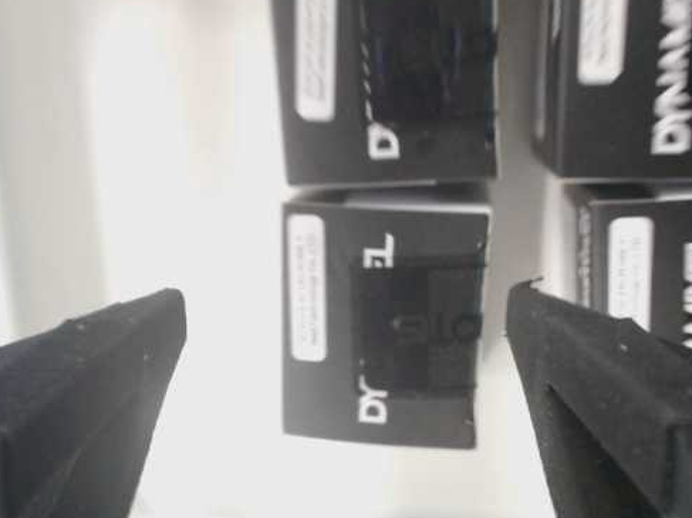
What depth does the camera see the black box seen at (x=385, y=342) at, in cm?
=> Close to 21.4 centimeters.
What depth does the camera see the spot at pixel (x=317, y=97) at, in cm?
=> Close to 20.2 centimeters.
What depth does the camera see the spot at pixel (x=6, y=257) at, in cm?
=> Close to 27.2 centimeters.
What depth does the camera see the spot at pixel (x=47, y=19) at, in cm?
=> Close to 25.1 centimeters.
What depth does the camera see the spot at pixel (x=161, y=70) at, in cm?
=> Close to 25.7 centimeters.
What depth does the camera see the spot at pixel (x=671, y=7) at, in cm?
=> Close to 18.9 centimeters.
